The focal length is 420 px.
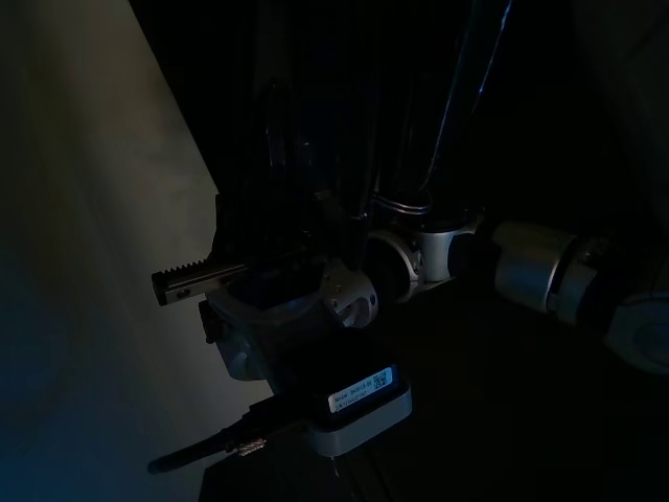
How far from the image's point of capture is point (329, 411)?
0.558ft

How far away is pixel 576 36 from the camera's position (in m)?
0.25

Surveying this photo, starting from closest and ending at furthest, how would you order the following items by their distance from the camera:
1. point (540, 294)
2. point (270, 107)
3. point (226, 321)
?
point (270, 107) → point (226, 321) → point (540, 294)

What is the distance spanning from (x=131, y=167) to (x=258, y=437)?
0.60 m

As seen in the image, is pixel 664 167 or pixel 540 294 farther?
pixel 540 294

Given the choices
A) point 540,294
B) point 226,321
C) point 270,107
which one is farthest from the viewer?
point 540,294

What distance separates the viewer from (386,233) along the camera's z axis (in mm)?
368

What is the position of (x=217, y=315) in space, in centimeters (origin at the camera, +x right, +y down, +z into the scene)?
(-6.8, 3.3, 24.3)

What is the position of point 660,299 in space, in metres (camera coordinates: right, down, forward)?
(0.196, 0.024, 0.246)

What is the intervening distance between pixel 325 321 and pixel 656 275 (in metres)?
0.21

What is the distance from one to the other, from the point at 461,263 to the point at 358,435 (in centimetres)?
23.2

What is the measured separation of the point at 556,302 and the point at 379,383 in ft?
0.64

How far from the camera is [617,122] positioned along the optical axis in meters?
0.24

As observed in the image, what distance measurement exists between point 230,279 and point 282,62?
111 millimetres

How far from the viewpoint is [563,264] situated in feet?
0.98

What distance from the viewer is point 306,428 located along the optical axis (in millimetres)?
175

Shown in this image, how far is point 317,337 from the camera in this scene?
0.706 feet

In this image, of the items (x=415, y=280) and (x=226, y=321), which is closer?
(x=226, y=321)

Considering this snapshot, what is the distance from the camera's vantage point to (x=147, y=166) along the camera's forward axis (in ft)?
2.17

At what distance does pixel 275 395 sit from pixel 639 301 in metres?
0.23

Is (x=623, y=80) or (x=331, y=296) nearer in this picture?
(x=623, y=80)

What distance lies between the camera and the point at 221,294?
8.81 inches

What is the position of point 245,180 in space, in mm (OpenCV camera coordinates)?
(-42, -37, 195)
